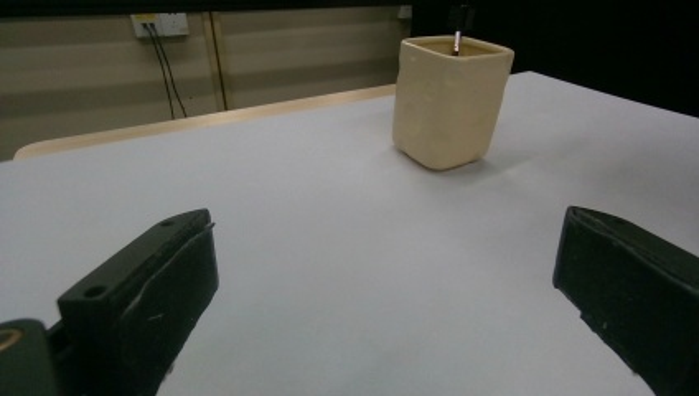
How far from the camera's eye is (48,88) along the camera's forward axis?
1148 millimetres

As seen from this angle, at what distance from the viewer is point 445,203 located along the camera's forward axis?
0.998ft

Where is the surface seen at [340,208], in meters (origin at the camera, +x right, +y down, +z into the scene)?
(-0.008, 0.008, 0.293)

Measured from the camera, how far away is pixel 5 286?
217 millimetres

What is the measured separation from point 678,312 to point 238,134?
39.9 centimetres

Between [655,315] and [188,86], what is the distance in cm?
155.4

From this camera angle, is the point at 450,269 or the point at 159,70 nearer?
the point at 450,269

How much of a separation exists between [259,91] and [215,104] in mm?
201

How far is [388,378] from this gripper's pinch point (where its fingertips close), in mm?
104

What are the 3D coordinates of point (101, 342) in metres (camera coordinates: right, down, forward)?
(-0.040, 0.023, 0.057)

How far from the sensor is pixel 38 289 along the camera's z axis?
8.46 inches

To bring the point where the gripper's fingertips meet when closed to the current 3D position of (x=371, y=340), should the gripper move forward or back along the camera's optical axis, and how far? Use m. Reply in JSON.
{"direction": "forward", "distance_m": 0.081}

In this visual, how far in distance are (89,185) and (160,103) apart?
1.20m

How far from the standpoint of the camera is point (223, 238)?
259 millimetres

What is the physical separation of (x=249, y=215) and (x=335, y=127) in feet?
0.61

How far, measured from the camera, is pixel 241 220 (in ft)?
0.91

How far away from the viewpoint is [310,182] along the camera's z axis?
325 millimetres

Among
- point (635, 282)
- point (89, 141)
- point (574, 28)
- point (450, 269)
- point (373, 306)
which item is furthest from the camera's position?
point (574, 28)

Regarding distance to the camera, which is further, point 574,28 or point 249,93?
point 249,93

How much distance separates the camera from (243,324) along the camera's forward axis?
0.656 feet

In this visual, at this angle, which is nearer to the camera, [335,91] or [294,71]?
[294,71]

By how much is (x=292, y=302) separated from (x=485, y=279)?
125 mm

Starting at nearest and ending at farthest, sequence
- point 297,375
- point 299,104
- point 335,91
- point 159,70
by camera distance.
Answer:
point 297,375 → point 299,104 → point 159,70 → point 335,91

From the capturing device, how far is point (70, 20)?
1.10m

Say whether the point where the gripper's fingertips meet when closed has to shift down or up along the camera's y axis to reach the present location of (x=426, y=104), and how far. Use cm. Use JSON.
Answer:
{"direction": "up", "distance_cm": 9.1}

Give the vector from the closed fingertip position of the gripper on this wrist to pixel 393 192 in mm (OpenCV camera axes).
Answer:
(29, -13, 204)

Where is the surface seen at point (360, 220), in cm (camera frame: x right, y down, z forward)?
(0.8, 1.7, 28.2)
